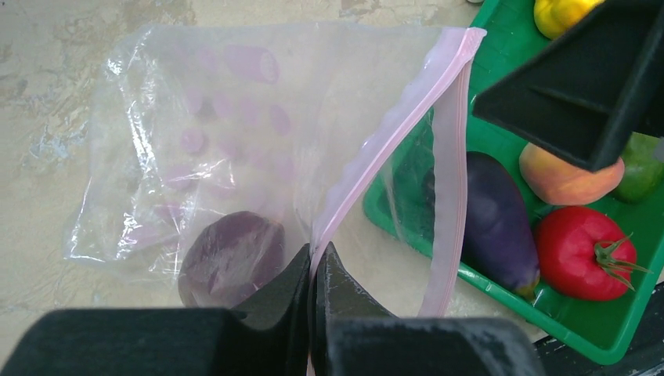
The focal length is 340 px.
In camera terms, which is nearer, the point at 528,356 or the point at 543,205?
the point at 528,356

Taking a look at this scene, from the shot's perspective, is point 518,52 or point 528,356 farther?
point 518,52

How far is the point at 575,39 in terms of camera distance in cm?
14.2

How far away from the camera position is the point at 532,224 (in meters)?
0.329

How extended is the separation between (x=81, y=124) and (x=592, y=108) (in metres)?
0.415

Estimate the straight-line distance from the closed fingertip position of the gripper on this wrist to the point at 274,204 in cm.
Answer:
19.1

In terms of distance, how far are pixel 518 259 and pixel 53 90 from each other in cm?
47.4

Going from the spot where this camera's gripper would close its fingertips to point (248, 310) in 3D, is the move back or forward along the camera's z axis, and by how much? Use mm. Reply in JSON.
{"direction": "back", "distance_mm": 74}

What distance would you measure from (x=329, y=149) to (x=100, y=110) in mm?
236

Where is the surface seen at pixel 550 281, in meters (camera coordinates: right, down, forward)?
(0.193, 0.082, 0.300)

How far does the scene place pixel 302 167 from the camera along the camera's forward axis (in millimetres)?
339

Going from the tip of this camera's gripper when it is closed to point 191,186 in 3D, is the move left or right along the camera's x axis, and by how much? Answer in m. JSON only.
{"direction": "left", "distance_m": 0.136}

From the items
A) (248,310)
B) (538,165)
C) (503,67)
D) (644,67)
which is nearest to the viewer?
(248,310)

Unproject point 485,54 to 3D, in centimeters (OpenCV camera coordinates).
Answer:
(16.1, -14.9, 36.4)

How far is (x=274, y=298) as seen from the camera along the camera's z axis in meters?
0.083

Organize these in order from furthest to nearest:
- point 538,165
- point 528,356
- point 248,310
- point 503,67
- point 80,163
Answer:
point 503,67, point 80,163, point 538,165, point 248,310, point 528,356

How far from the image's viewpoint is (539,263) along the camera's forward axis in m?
0.293

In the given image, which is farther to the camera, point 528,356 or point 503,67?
point 503,67

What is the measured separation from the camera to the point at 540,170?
0.298 meters

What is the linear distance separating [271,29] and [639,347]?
1.620ft

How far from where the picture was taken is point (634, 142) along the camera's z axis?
0.305m

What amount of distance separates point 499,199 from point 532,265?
0.211 ft

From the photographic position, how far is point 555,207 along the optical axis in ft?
1.083

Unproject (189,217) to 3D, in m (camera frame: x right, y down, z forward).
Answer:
(-0.144, 0.026, 0.327)

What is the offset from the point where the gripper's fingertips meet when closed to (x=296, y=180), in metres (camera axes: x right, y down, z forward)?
(-0.033, -0.035, 0.189)

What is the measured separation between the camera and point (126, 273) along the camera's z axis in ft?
1.042

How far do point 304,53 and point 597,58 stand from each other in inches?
10.93
